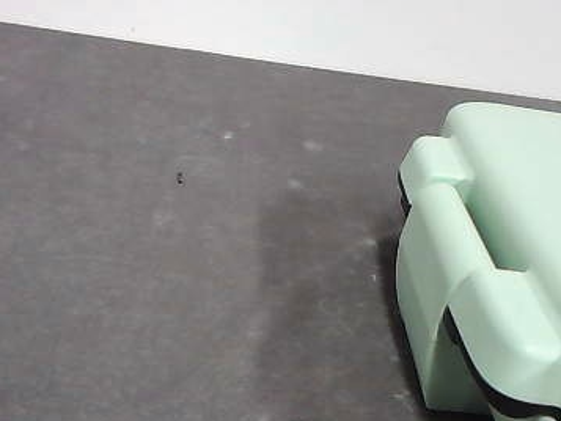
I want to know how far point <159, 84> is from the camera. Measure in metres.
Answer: Approximately 0.607 metres.
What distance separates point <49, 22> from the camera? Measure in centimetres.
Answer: Approximately 68.6 centimetres.
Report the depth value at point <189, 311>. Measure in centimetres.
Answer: Approximately 33.8 centimetres.
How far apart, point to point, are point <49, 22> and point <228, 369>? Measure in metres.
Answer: Approximately 0.490 metres.
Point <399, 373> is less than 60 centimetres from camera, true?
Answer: Yep.
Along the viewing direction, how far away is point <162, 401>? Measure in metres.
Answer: Approximately 0.283 metres.
